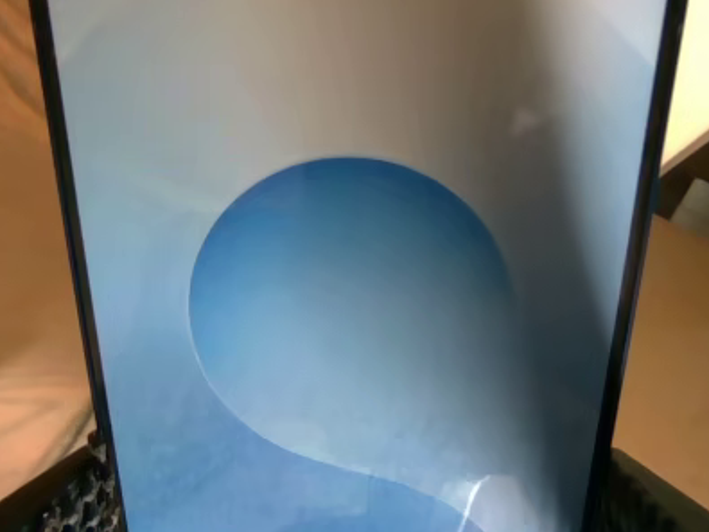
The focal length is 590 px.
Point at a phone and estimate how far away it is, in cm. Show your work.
Pixel: (358, 123)
Edge pixels: (74, 273), (638, 273)
Span in the image = 638 - 74 = 564 px
Actual span: about 7.6 cm
Depth = focal length * actual span / span in the image = 590 * 7.6 / 564 = 8.0 cm
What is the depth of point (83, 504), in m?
0.084
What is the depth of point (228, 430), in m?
0.087
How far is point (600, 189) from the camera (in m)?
0.073
